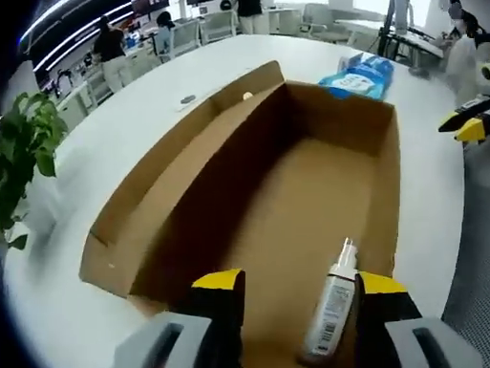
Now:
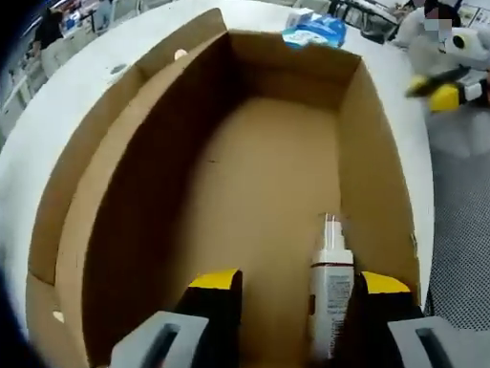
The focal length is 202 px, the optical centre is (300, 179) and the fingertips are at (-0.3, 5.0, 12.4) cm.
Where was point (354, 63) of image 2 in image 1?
[389, 112]
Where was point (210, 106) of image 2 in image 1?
[271, 144]
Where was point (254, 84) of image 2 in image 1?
[307, 127]
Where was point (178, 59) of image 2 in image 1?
[245, 100]
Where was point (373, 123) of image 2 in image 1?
[395, 164]
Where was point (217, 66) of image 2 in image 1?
[277, 109]
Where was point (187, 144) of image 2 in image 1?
[251, 174]
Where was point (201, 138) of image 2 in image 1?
[261, 171]
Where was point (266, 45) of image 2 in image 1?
[317, 95]
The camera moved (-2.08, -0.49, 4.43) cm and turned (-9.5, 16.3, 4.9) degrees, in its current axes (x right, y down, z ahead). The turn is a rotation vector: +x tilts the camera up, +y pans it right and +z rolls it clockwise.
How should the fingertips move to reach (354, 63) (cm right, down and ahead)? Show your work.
Match in image 1: (389, 112)
Lens distortion: too large to triangulate
Depth ≈ 18.8 cm
Right of the camera ≈ 6.0 cm
Down from the camera ≈ -12.6 cm
From the fingertips = (right, down, depth) − fingertips = (6.0, -12.6, 18.8) − (-0.3, 5.0, 12.4) = (6.3, -17.6, 6.4) cm
Would the fingertips close on that exact spot? no
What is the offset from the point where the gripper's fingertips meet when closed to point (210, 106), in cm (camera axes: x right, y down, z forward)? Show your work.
Match in image 1: (271, 144)
Lens distortion: too large to triangulate
Depth ≈ 18.4 cm
Right of the camera ≈ -9.3 cm
Down from the camera ≈ -7.5 cm
From the fingertips = (right, down, depth) − fingertips = (-9.3, -7.5, 18.4) − (-0.3, 5.0, 12.4) = (-9.0, -12.5, 6.0) cm
Would the fingertips close on that exact spot? no
